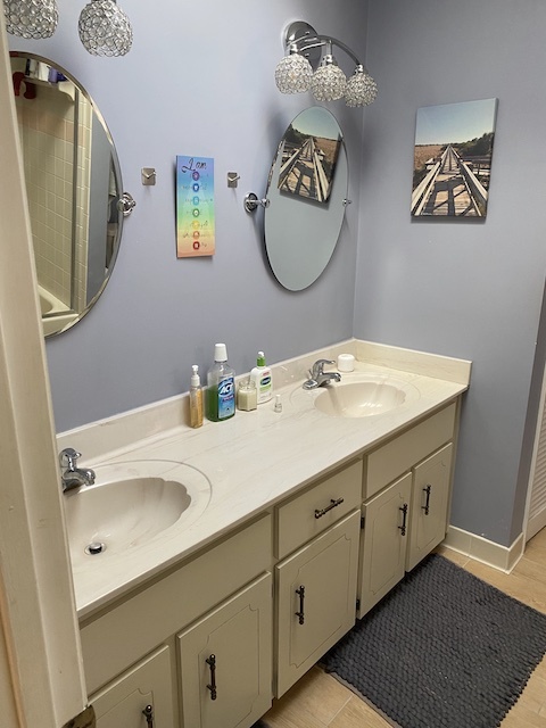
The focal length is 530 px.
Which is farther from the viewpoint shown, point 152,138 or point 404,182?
point 404,182

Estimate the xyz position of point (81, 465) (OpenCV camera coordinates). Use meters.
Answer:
(-0.50, 0.27, 1.40)

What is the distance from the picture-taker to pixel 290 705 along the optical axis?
157 centimetres

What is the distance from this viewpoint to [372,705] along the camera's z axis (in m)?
1.58

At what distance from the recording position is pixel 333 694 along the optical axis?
161cm

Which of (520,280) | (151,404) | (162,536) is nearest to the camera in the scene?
(162,536)

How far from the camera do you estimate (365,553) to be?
171 cm

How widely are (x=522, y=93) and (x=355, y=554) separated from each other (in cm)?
161

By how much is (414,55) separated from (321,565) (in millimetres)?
1831

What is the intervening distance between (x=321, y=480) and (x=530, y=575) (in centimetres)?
125

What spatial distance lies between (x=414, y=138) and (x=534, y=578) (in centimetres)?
179

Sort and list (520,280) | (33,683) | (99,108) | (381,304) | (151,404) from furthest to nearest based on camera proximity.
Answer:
1. (381,304)
2. (520,280)
3. (151,404)
4. (99,108)
5. (33,683)

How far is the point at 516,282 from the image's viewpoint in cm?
191

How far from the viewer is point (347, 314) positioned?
7.66 ft

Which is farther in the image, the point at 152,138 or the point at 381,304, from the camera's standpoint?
the point at 381,304

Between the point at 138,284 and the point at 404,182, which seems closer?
the point at 138,284

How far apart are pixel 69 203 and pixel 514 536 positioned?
6.60 feet

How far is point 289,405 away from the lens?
184 centimetres

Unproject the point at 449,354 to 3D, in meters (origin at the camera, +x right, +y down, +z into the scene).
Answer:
(0.70, -0.04, 2.12)

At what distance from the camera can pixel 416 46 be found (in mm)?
1976

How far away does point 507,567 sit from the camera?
2.13 m

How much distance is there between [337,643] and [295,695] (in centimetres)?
23

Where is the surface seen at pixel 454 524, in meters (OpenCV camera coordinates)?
(0.76, 0.68, 2.24)
